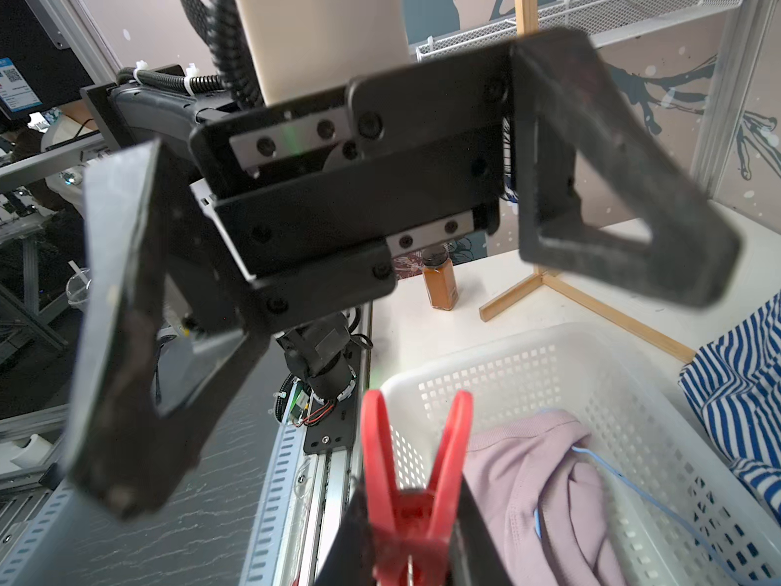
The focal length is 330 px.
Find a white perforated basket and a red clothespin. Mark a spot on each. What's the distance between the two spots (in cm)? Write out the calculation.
White perforated basket: at (572, 367), depth ≈ 39.9 cm
Red clothespin: at (411, 518), depth ≈ 8.3 cm
Offset across the image ≈ 19.9 cm
Depth offset = 39.9 - 8.3 = 31.6 cm
Total distance = √(offset across the image² + depth offset²) = √(19.9² + 31.6²) = 37.3 cm
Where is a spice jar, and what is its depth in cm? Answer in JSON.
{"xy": [434, 277], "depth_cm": 57.6}
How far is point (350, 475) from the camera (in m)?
0.43
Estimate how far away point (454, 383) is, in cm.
39.5
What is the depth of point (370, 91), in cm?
9.6
